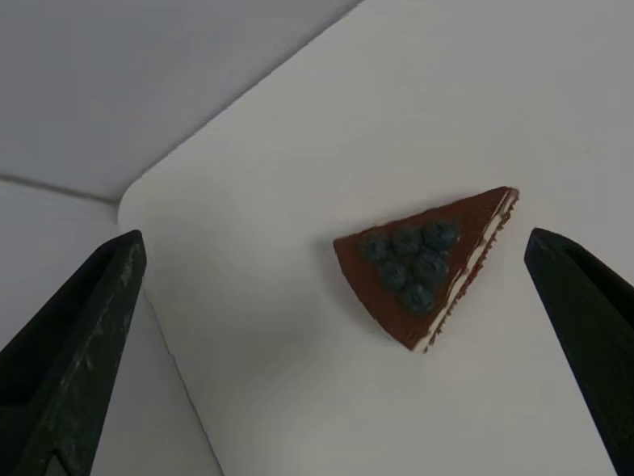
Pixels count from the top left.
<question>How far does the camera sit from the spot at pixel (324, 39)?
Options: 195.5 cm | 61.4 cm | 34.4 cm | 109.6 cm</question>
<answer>34.4 cm</answer>
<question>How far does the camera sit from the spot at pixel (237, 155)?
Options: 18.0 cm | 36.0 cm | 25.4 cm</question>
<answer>36.0 cm</answer>
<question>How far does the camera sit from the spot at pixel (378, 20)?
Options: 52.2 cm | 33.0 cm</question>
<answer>33.0 cm</answer>
